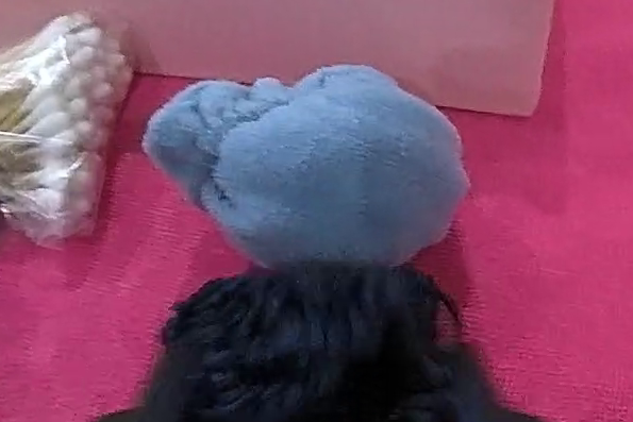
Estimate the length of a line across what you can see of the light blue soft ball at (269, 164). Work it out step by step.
Physical size ≈ 5.9 cm
Edge pixels: (157, 166), (463, 163)
Size in pixels = √((463 − 157)² + (166 − 163)²) = 306 px
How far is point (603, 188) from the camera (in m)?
0.146
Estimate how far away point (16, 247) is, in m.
0.150
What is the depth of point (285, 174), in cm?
11.4
